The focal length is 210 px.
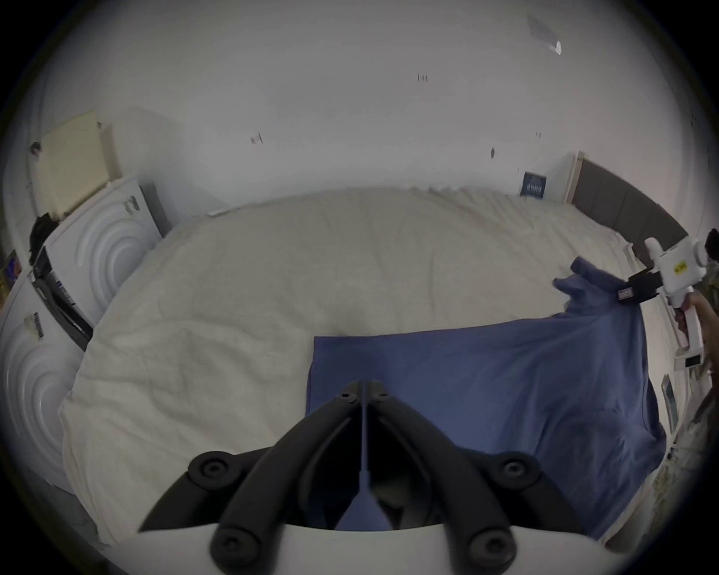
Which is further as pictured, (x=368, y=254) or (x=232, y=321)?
(x=368, y=254)

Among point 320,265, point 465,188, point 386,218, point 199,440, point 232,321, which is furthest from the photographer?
point 465,188

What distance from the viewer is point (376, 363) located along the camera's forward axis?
24.9cm

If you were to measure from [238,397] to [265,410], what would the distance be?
42 mm

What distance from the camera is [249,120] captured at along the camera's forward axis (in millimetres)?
577

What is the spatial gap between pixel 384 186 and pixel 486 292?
642mm

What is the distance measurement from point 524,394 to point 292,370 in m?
0.297

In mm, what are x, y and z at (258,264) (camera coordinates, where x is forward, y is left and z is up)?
(410, 211, 50)

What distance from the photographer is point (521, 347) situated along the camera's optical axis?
0.235 metres

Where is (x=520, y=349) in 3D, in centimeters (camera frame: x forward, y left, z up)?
(23.4, -22.3, -8.4)

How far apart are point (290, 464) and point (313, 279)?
1.092 ft

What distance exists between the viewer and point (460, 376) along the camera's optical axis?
0.228 metres

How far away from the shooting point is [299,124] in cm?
62.0

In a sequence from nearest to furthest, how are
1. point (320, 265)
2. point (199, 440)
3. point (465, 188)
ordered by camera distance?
1. point (199, 440)
2. point (320, 265)
3. point (465, 188)

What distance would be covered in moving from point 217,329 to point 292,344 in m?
0.139

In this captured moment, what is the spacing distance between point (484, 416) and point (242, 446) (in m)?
0.274

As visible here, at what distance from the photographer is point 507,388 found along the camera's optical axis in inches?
8.10

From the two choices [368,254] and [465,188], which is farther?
[465,188]

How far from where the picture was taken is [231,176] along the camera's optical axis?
721 mm

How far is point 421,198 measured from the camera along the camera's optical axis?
63.2 cm

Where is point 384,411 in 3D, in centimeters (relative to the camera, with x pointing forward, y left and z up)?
(7.9, -1.0, -5.1)

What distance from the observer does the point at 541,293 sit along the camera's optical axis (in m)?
0.312

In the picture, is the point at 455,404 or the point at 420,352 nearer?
the point at 455,404
